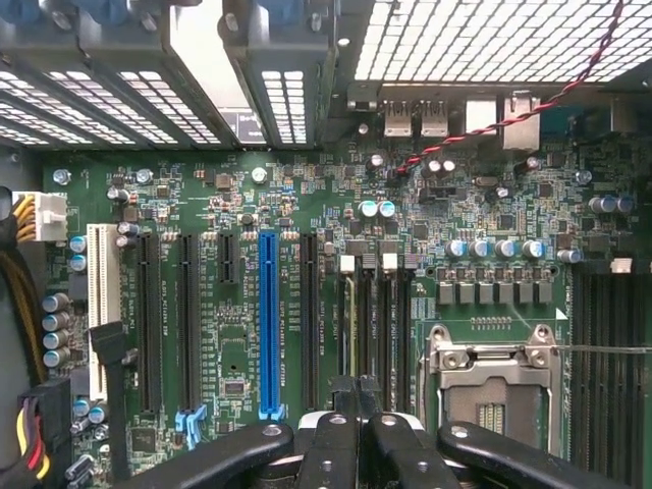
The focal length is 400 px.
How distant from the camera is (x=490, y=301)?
0.206 m

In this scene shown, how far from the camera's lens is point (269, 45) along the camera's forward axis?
99 millimetres

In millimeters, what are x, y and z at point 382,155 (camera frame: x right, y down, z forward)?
(30, -49, 209)

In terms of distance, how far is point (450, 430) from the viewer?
100mm

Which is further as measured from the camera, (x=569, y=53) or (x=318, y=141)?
(x=318, y=141)

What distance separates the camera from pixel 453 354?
8.10 inches

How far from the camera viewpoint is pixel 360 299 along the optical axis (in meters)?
0.208

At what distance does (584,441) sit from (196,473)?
22.1cm

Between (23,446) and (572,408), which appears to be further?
(572,408)

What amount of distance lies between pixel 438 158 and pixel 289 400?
0.489ft

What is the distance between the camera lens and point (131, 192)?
8.11 inches

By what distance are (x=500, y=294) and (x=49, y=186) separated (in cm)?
24.0

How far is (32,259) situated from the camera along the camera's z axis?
19.6 cm

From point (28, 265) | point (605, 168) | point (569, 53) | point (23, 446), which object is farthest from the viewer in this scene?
point (605, 168)

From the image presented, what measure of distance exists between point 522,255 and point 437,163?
6.9 cm

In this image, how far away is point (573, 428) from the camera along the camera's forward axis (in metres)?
0.215

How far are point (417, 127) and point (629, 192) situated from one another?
123 mm

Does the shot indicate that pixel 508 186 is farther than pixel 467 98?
Yes

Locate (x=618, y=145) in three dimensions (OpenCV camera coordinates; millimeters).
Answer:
(159, -56, 214)

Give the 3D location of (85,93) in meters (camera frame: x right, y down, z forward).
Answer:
(-0.076, -0.050, 0.127)

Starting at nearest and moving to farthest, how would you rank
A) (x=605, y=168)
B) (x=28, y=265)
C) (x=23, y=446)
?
1. (x=23, y=446)
2. (x=28, y=265)
3. (x=605, y=168)

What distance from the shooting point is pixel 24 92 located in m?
0.126

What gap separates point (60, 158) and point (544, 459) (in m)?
0.238
